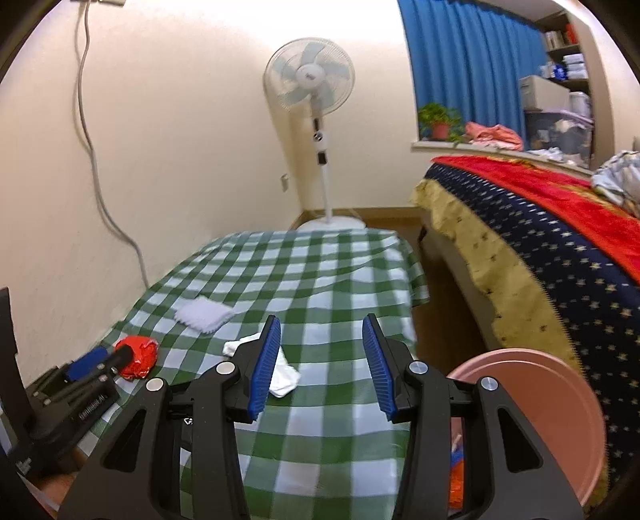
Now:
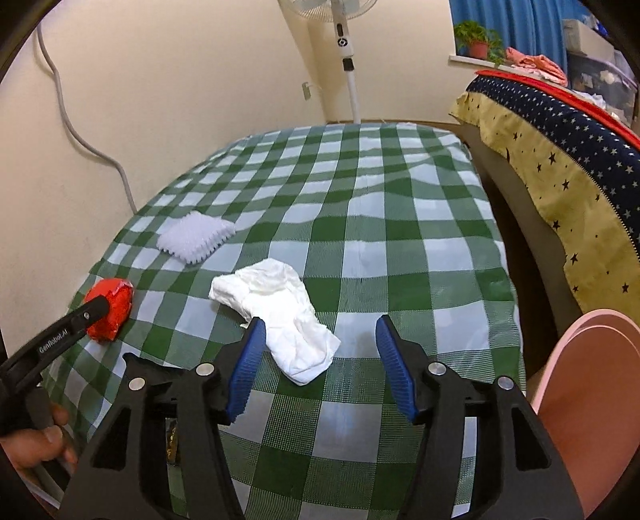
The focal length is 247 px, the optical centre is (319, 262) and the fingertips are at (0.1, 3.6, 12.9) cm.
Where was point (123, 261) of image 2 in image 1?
[145, 325]
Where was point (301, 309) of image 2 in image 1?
[279, 359]
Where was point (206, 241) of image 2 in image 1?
[214, 319]
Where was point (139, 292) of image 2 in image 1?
[163, 349]
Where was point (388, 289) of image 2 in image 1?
[329, 350]
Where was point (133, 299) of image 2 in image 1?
[158, 353]
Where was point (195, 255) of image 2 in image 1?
[207, 328]
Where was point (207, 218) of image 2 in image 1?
[211, 302]
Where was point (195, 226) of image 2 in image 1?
[204, 307]
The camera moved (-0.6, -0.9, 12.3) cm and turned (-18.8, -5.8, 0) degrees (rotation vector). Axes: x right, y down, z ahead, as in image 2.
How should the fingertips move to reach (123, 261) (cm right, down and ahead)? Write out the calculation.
Match in image 1: (145, 325)
Lens distortion: too large to triangulate
Depth ≈ 22.9 cm
Right of the camera ≈ -23.8 cm
Down from the camera ≈ -0.1 cm
From the fingertips = (right, down, depth) - fingertips = (-23.8, -0.1, 22.9) - (0.1, 3.6, 12.9) = (-23.9, -3.7, 10.0) cm
Would the fingertips close on that exact spot? no
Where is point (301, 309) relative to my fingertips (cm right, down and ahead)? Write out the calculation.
Match in image 1: (279, 359)
Lens distortion: too large to triangulate
Depth ≈ 13.8 cm
Right of the camera = (x - centre x) × depth / focal length = (301 - 319) × 13.8 / 247 = -1.0 cm
Down from the camera = (y - centre y) × depth / focal length = (309 - 262) × 13.8 / 247 = 2.6 cm
From the fingertips = (right, down, depth) - fingertips = (-1.0, 2.6, 13.8) - (0.1, 3.6, 12.9) = (-1.1, -1.0, 0.9) cm
Would the fingertips close on that exact spot? maybe
